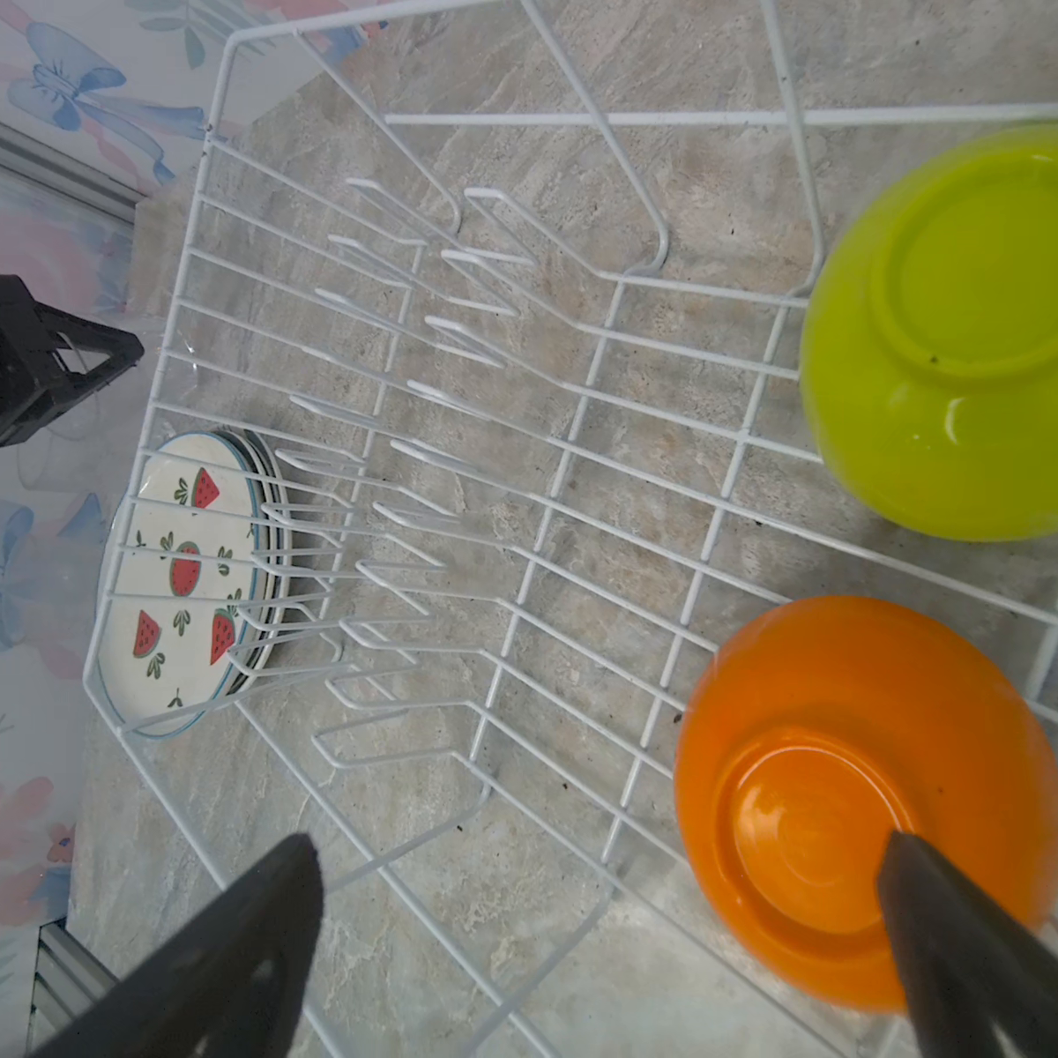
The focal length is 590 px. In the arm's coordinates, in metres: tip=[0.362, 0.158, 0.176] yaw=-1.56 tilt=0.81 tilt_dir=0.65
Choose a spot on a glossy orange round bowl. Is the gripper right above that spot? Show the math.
Glossy orange round bowl: pixel (861, 796)
Where the gripper would land: (750, 768)
Offset right in the image: about 0.028 m
Offset up in the image: about -0.003 m
Image right, in the arm's axes = (cos(yaw), sin(yaw)) = (cos(-1.56), sin(-1.56)) = (0.011, -1.000)
Image up, in the arm's axes = (-sin(yaw), cos(yaw)) = (1.000, 0.011)
Move = offset right * image right + offset up * image up = 0.028 * (0.011, -1.000) + (-0.003) * (1.000, 0.011) = (-0.003, -0.028) m
New position = tip + move = (0.362, 0.158) + (-0.003, -0.028) = (0.359, 0.130) m
Length of the move = sqrt((-0.003)^2 + (-0.028)^2) = 0.028 m
Lined up (within 0.02 m)? 0.028 >= 0.02, so no
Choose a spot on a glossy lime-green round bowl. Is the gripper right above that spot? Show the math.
Glossy lime-green round bowl: pixel (1018, 330)
Where the gripper would land: (750, 768)
Offset right in the image: about 0.069 m
Offset up in the image: about 0.099 m
Image right, in the arm's axes = (cos(yaw), sin(yaw)) = (cos(-1.56), sin(-1.56)) = (0.011, -1.000)
Image up, in the arm's axes = (-sin(yaw), cos(yaw)) = (1.000, 0.011)
Move = offset right * image right + offset up * image up = 0.069 * (0.011, -1.000) + 0.099 * (1.000, 0.011) = (0.100, -0.068) m
New position = tip + move = (0.362, 0.158) + (0.100, -0.068) = (0.462, 0.090) m
Length of the move = sqrt(0.100^2 + (-0.068)^2) = 0.121 m
Lined up (within 0.02 m)? 0.121 >= 0.02, so no
